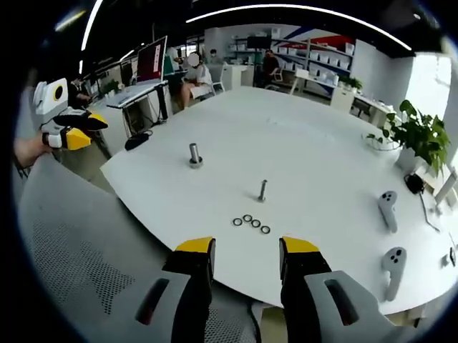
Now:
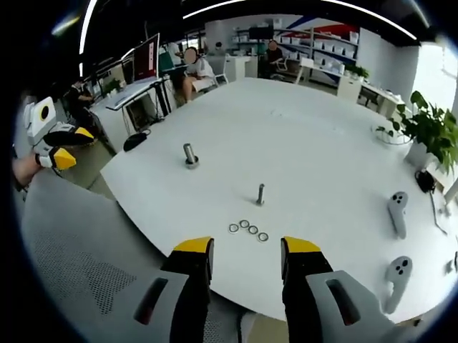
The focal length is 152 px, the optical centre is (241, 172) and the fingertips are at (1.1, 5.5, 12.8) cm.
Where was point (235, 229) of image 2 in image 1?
[239, 223]
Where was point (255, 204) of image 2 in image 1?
[257, 201]
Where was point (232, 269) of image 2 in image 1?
[236, 260]
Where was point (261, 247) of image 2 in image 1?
[263, 239]
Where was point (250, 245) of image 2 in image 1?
[252, 238]
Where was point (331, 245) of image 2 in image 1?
[328, 239]
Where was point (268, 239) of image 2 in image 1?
[269, 232]
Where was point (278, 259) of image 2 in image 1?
[277, 258]
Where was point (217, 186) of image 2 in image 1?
[221, 184]
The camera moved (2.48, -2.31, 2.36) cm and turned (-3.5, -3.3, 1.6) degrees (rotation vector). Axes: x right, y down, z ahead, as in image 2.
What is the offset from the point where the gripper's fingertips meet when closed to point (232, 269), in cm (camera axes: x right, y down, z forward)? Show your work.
Same point in image 1: (236, 260)
Lens distortion: too large to triangulate
Depth by eye ≈ 21.2 cm
Right of the camera ≈ -1.5 cm
Down from the camera ≈ 15.9 cm
From the fingertips = (right, down, depth) − fingertips = (-1.5, 15.9, 21.2) − (1.1, 5.5, 12.8) = (-2.6, 10.4, 8.4) cm
Would the fingertips close on that exact spot? no
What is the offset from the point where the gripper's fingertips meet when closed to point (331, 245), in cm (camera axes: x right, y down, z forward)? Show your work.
Same point in image 1: (328, 239)
Lens distortion: too large to triangulate
Depth by eye ≈ 22.2 cm
Right of the camera ≈ 16.8 cm
Down from the camera ≈ 13.6 cm
From the fingertips = (right, down, depth) − fingertips = (16.8, 13.6, 22.2) − (1.1, 5.5, 12.8) = (15.7, 8.1, 9.4) cm
Would the fingertips close on that exact spot? no
